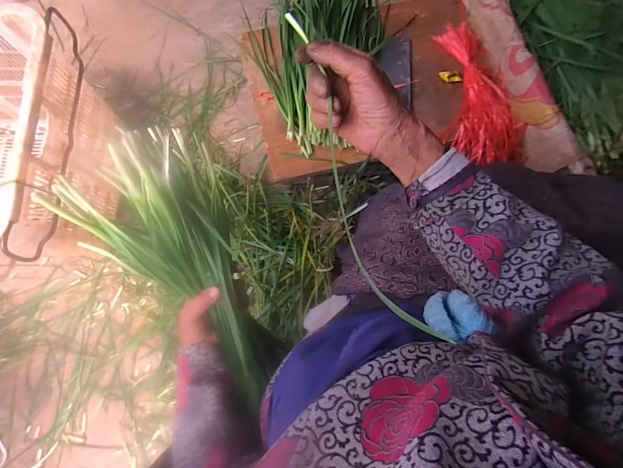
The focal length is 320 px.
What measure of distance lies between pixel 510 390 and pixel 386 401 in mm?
90

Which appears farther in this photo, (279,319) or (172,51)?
(172,51)

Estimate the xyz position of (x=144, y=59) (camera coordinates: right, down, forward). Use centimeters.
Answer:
(-56.0, -58.5, 105.9)

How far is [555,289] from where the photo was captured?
271 mm

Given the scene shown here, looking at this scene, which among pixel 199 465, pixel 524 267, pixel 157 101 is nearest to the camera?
pixel 524 267

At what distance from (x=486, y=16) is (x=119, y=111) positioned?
1.04 metres

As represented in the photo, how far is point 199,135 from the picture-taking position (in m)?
0.96

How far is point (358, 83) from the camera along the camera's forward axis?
290 mm

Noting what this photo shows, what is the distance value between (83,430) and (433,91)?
3.886ft

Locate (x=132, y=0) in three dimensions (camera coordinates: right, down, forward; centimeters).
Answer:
(-62.3, -81.3, 110.1)

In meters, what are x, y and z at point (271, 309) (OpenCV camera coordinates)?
(-0.091, 0.172, 0.721)

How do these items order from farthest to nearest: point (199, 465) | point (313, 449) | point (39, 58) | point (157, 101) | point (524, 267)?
point (157, 101), point (39, 58), point (199, 465), point (524, 267), point (313, 449)

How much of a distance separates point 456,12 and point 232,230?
73.7cm

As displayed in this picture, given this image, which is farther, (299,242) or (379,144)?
(299,242)

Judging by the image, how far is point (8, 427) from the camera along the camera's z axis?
2.672ft

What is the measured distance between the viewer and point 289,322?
2.306 ft

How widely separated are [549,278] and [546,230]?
4.7cm

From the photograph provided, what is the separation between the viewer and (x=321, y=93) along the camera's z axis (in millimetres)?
305

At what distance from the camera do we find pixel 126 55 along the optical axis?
1.06 metres

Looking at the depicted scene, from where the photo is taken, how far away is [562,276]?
276 mm

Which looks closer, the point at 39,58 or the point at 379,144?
the point at 379,144

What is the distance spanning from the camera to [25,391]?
0.84 meters

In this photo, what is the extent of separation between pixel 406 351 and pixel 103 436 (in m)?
0.93
